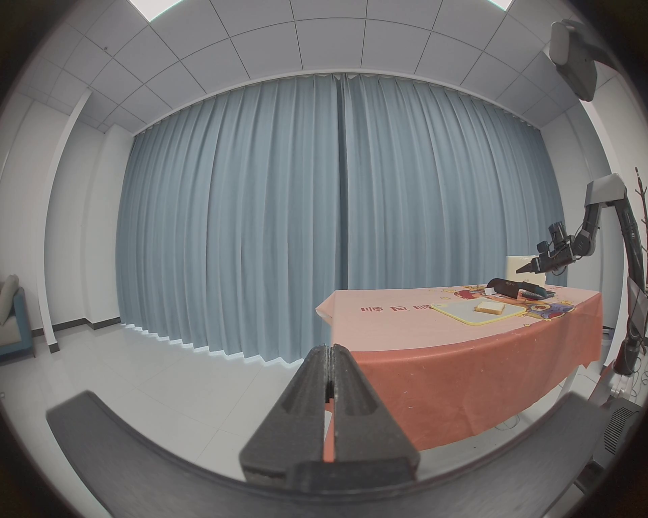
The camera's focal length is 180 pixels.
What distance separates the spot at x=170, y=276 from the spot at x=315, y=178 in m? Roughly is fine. ~1.7 metres
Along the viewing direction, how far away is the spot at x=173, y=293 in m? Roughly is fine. ~1.4 metres
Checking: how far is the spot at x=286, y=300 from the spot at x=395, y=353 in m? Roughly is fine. ~1.2 metres
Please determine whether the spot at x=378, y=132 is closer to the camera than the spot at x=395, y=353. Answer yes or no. no
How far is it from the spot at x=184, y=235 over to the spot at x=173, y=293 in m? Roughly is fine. ~0.6 metres
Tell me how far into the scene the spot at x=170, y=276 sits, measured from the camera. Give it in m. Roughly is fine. ~1.4 metres
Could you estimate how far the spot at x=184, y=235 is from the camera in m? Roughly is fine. ~1.4 metres
